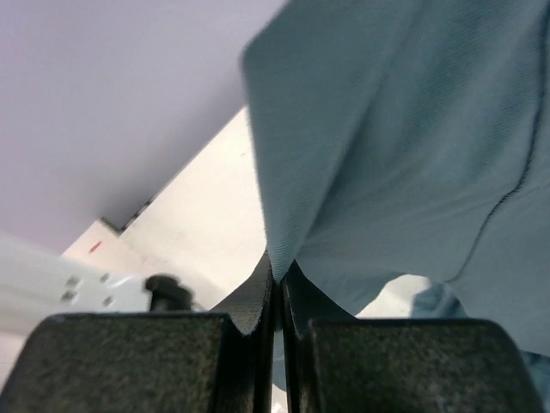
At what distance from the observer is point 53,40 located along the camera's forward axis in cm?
41.3

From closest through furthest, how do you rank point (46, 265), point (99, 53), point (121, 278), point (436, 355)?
point (436, 355)
point (46, 265)
point (121, 278)
point (99, 53)

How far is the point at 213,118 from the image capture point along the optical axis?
654 millimetres

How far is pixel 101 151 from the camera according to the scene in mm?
515

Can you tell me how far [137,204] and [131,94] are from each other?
0.622 ft

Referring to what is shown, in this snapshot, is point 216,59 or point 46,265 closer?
point 46,265

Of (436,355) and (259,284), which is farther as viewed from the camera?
(259,284)

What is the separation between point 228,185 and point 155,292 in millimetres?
280

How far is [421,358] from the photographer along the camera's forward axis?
3.2 centimetres

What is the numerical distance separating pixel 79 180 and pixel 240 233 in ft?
0.852

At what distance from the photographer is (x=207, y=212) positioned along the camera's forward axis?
1.721 ft

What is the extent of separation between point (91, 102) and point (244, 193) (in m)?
0.252

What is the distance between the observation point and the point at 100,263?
1.667 ft

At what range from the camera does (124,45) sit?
477 mm

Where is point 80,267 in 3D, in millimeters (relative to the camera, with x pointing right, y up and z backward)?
(-141, -39, -234)

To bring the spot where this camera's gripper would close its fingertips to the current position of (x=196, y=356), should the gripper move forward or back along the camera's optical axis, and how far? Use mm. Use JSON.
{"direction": "back", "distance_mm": 116}

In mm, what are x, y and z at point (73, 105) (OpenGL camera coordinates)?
(-286, 146, -458)

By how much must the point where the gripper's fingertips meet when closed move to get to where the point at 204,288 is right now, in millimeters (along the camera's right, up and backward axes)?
(-103, -85, -304)

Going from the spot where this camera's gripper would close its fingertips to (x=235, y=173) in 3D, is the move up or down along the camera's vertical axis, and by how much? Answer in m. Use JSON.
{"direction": "up", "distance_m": 0.081}

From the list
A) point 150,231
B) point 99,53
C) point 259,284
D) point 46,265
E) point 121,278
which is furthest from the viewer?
point 150,231

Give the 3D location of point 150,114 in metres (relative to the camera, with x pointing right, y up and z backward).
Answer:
(-0.215, 0.160, -0.552)

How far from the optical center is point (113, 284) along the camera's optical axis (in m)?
0.254

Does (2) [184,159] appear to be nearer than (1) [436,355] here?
No

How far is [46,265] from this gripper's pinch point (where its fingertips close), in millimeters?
161

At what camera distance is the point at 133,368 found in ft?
0.103

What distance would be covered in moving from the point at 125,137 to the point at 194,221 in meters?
0.177

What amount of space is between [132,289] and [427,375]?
27.7 cm
